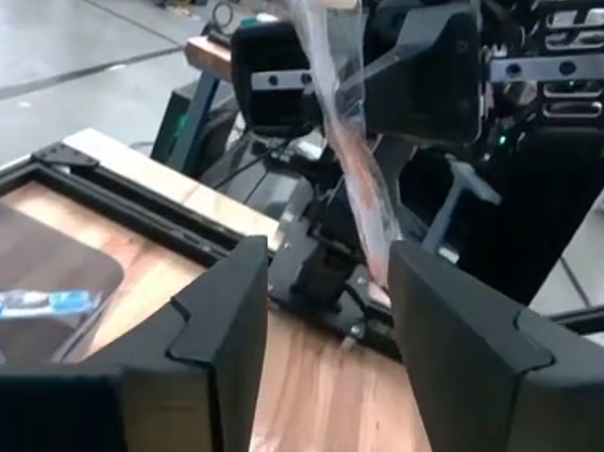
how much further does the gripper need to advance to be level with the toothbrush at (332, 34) ~58 mm
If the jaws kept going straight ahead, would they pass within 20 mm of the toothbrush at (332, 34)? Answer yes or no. No
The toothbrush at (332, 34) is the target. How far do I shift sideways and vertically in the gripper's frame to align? 4 mm right; 44 mm up
